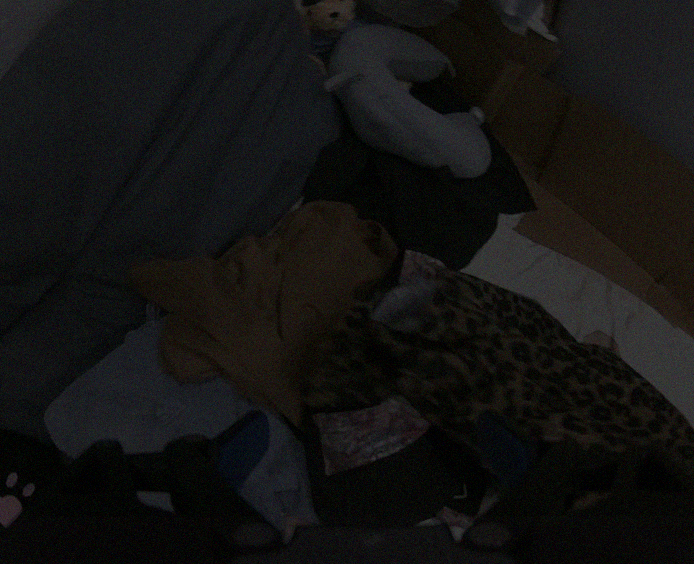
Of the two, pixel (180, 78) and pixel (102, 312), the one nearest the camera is pixel (180, 78).
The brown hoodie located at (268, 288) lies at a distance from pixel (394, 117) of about 27 cm.
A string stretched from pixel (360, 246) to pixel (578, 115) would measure 42 cm.
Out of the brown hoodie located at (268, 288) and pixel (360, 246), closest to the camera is the brown hoodie located at (268, 288).
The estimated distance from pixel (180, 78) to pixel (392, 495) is 49 cm.
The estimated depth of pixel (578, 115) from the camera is 53 cm.
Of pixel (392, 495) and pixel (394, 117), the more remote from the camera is pixel (394, 117).
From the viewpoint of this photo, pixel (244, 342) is 37 cm away.
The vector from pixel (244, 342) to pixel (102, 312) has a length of 22 cm.
